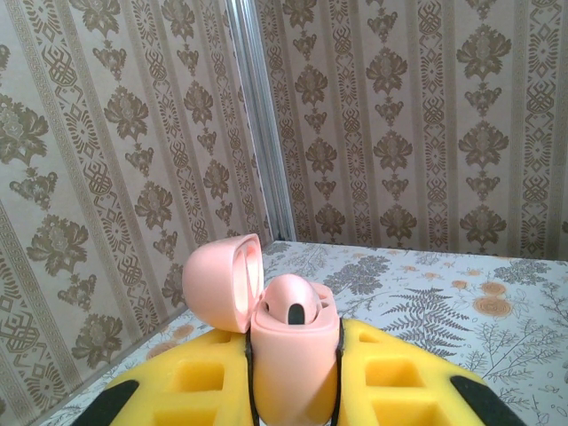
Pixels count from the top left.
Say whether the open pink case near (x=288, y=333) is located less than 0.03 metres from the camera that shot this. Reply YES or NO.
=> NO
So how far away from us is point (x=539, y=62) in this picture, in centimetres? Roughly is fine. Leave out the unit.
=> 47
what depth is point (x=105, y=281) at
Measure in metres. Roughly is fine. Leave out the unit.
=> 0.46
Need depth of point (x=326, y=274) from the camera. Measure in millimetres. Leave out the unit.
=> 556
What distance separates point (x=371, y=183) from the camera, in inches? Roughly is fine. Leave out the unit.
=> 26
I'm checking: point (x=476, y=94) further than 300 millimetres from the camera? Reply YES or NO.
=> YES
